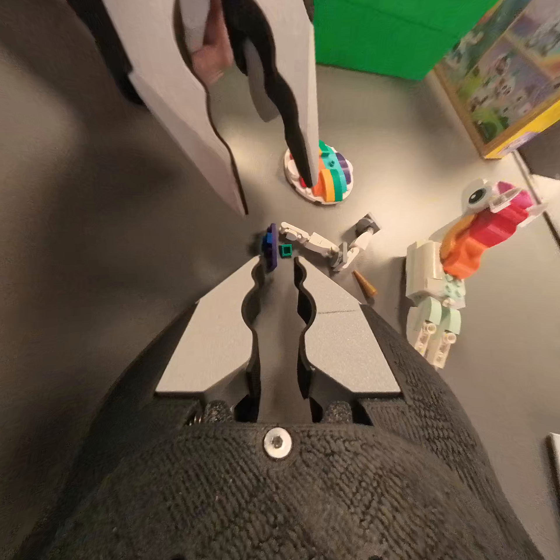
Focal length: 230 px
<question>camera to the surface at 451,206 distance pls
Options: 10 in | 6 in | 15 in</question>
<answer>10 in</answer>
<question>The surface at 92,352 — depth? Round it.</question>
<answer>5 in</answer>
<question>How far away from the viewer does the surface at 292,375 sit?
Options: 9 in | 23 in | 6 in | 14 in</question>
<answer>6 in</answer>
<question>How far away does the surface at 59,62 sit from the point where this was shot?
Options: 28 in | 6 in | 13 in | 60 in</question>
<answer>6 in</answer>
